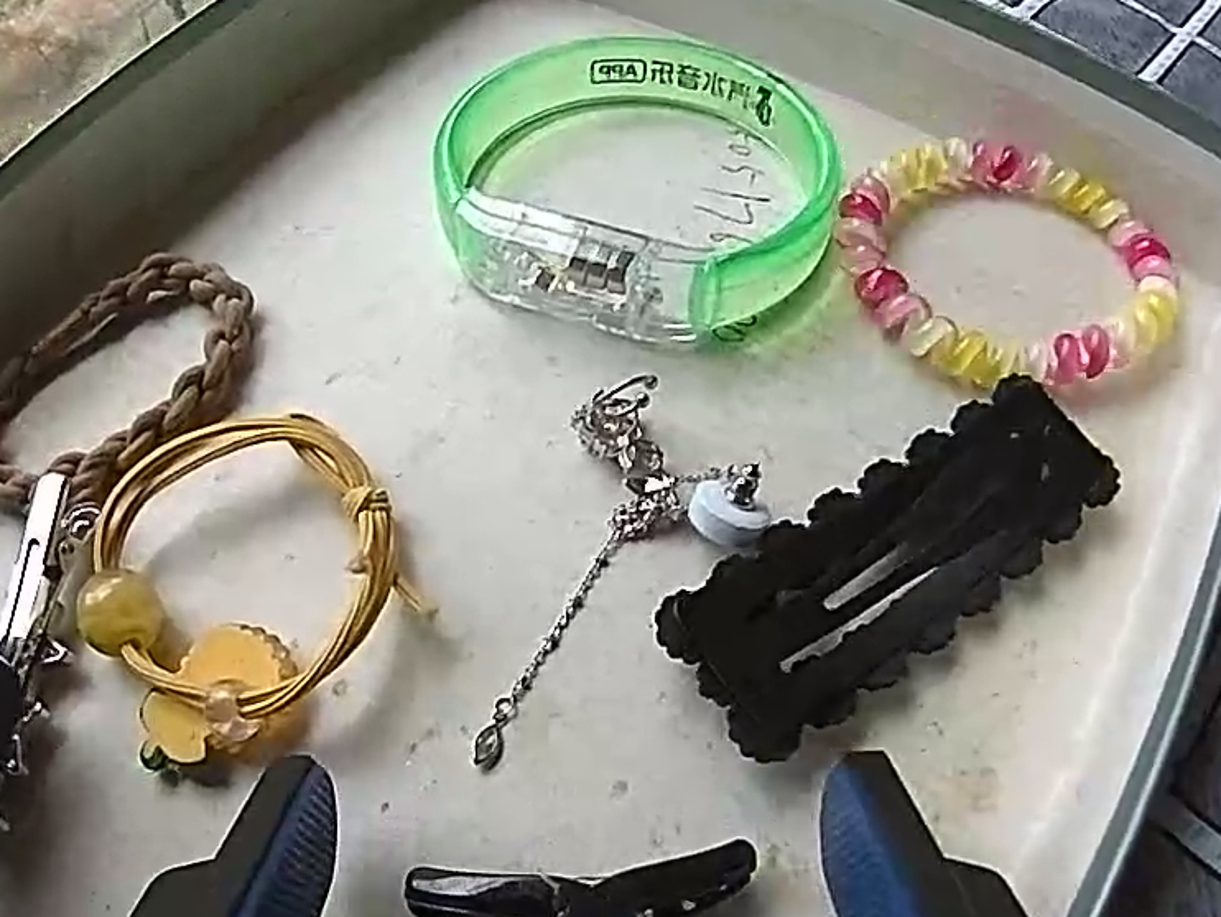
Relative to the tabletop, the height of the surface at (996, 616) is zero centimetres.
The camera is fourteen centimetres above the tabletop.
